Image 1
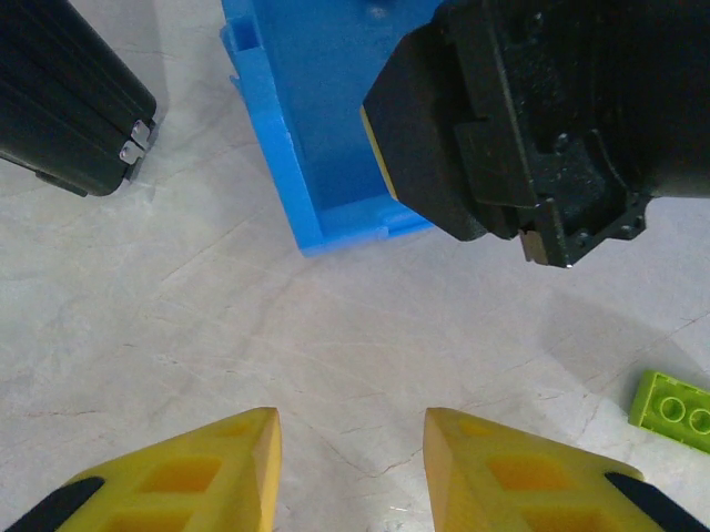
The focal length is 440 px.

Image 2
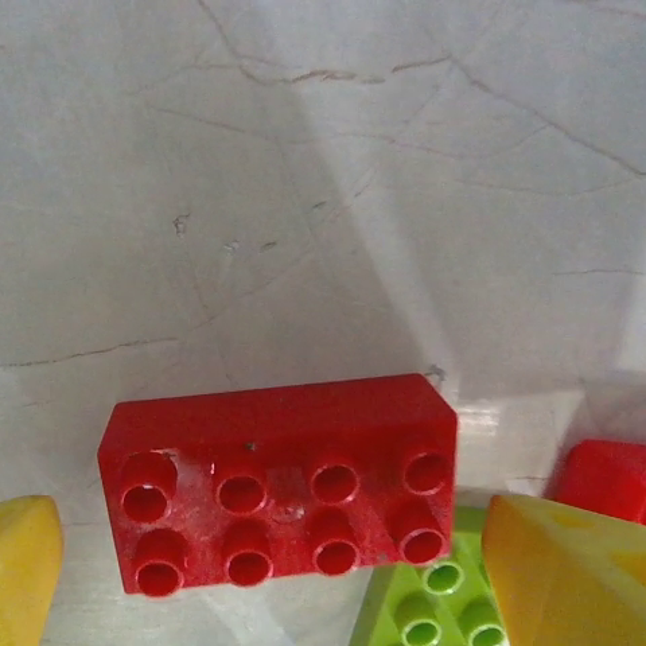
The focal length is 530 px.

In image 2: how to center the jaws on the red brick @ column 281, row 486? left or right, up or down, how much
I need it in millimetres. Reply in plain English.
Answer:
Move 2 millimetres right and 5 millimetres up to align with the red brick @ column 281, row 486.
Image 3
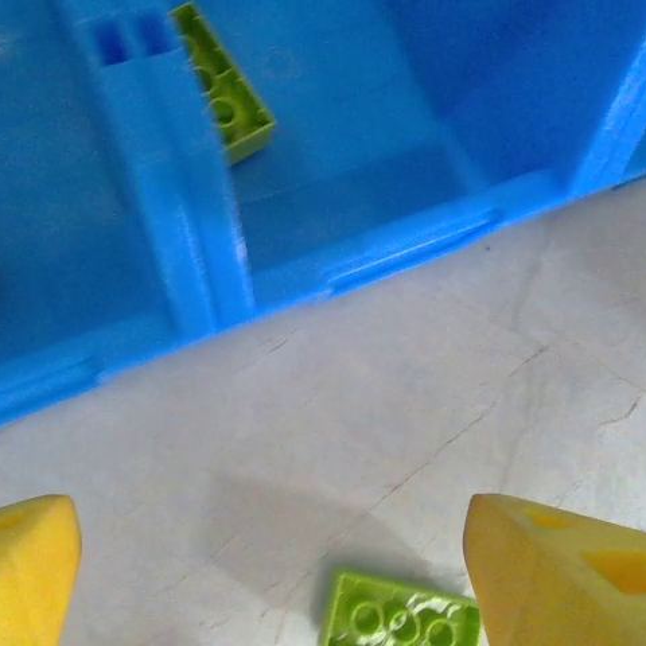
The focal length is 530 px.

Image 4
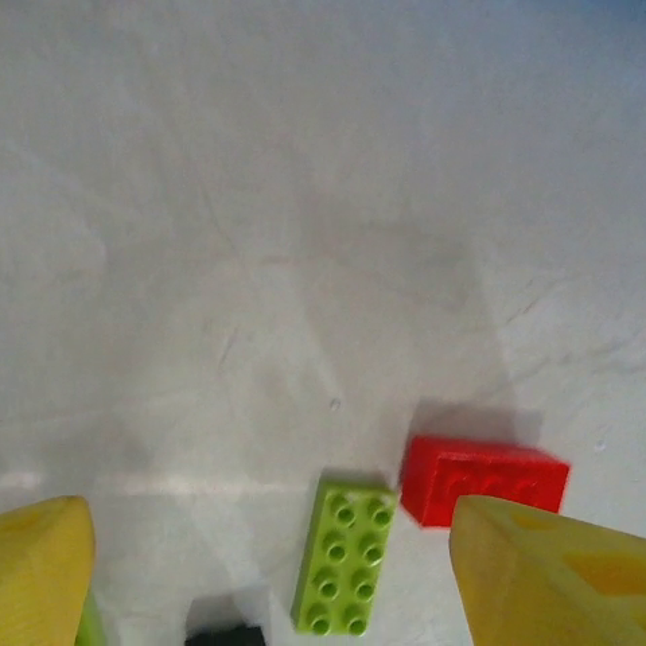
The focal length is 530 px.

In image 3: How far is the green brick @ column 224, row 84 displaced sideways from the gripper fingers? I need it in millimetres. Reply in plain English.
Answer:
18 millimetres left to line up with the green brick @ column 224, row 84.
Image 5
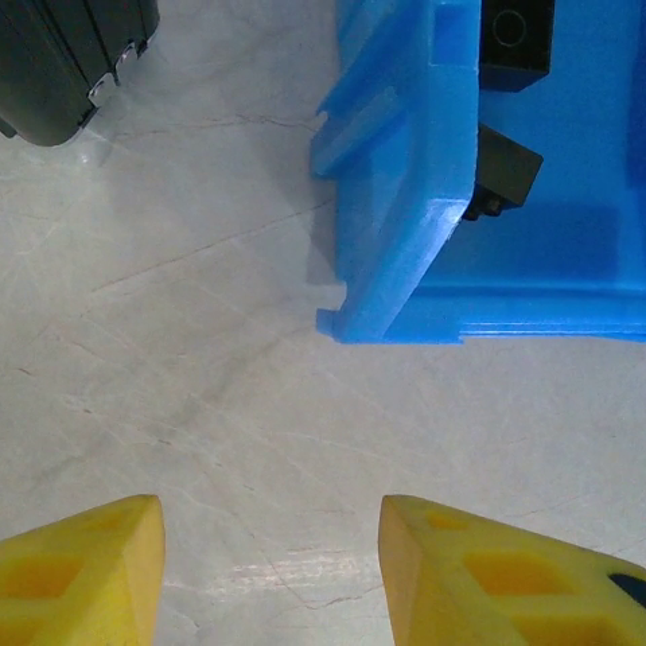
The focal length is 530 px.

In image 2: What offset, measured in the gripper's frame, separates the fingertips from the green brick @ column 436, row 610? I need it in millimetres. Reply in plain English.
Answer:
37 millimetres right, 37 millimetres down and 10 millimetres forward from the fingertips.
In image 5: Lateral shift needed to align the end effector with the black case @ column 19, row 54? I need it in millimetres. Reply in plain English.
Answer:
I'd say 57 millimetres left.
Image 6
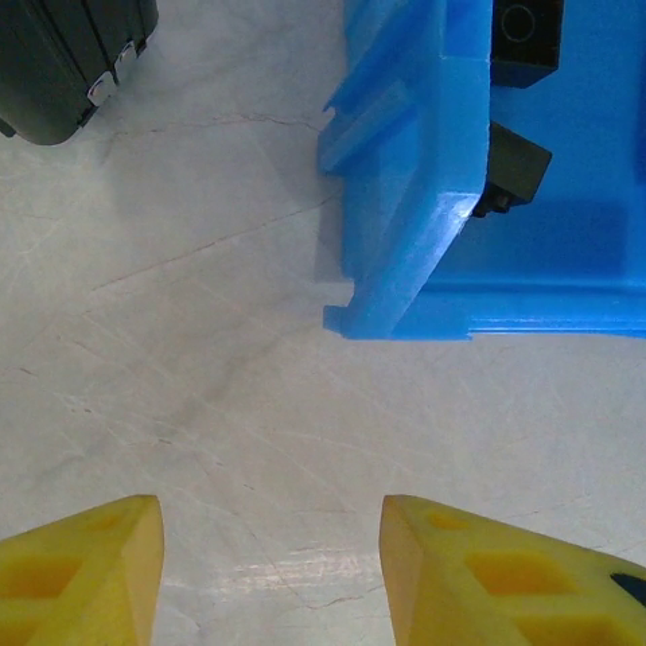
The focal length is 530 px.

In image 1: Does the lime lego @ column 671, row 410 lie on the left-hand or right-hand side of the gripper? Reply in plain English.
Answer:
Easy: right.
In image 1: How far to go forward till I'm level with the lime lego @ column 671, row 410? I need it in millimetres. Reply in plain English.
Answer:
105 millimetres along the approach axis.
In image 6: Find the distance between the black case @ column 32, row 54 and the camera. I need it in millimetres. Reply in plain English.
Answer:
Approximately 125 millimetres.
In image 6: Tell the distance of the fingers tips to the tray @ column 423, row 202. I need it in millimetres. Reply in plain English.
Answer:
It measures 68 millimetres.
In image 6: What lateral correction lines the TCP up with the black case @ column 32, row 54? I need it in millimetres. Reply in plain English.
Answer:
I'd say 56 millimetres left.
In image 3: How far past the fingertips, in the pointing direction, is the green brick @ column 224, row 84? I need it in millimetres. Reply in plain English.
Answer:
It's 172 millimetres.
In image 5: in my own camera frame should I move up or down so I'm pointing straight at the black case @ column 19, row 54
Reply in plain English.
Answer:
Up, in the camera frame.
